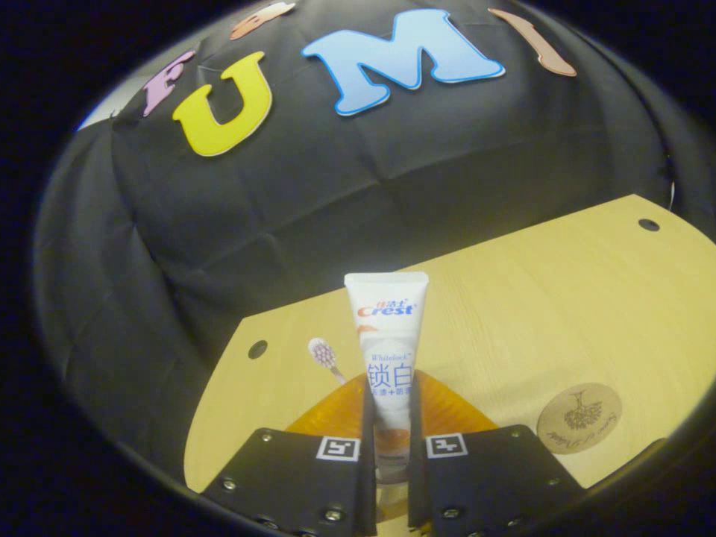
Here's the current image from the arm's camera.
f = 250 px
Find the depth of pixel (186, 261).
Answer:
59.8 cm.
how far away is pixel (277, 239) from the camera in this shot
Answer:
53.4 cm.
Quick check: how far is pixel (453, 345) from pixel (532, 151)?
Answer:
46.4 cm.
